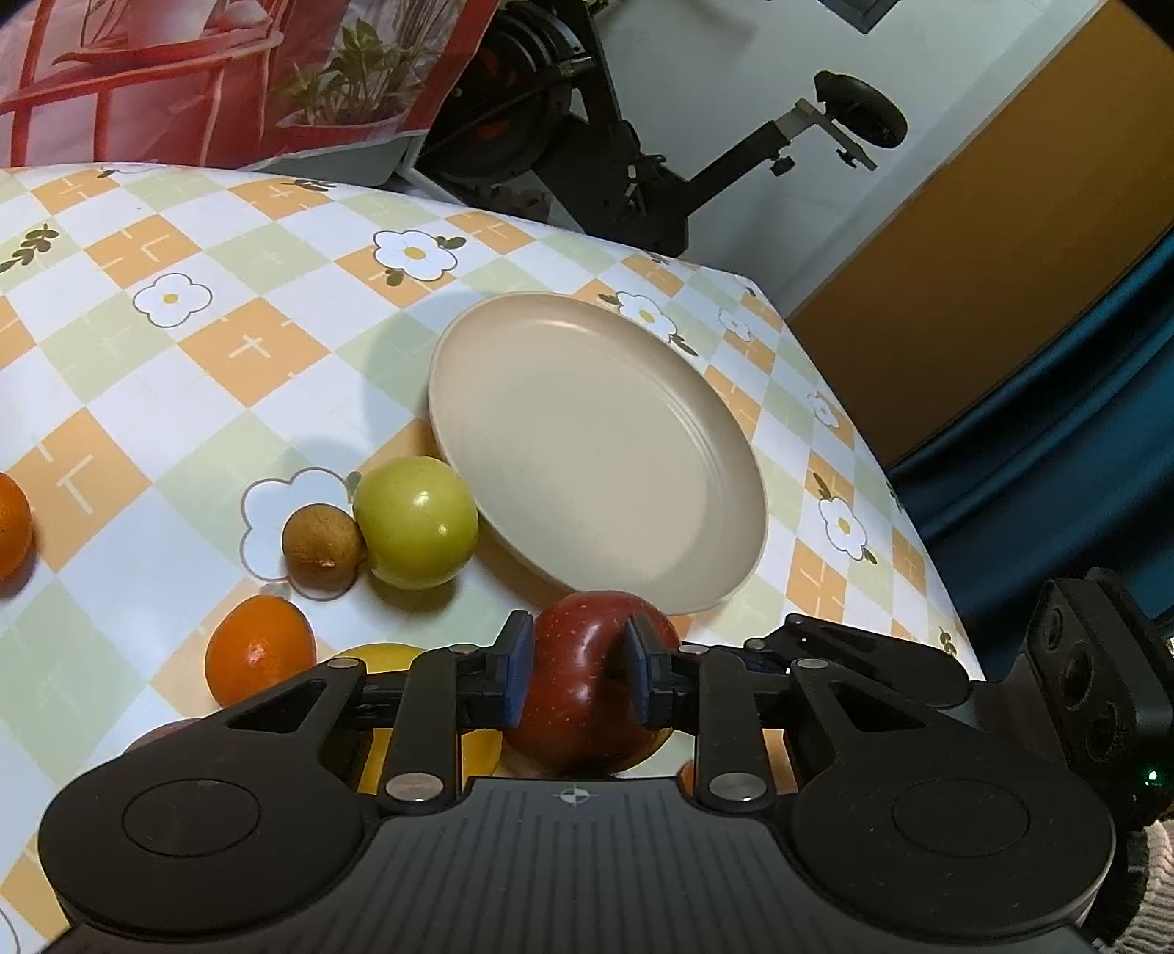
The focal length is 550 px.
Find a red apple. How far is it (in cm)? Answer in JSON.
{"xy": [580, 726], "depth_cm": 14.6}
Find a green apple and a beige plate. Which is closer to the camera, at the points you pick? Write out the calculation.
Green apple: pixel (413, 508), depth ~ 17.4 cm
Beige plate: pixel (593, 448), depth ~ 28.4 cm
Depths: 17.4 < 28.4
Closer to the camera: green apple
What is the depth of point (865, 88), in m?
0.645
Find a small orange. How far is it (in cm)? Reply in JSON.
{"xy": [263, 643], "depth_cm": 13.3}
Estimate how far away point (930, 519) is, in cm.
77.8
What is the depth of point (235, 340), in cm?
21.3
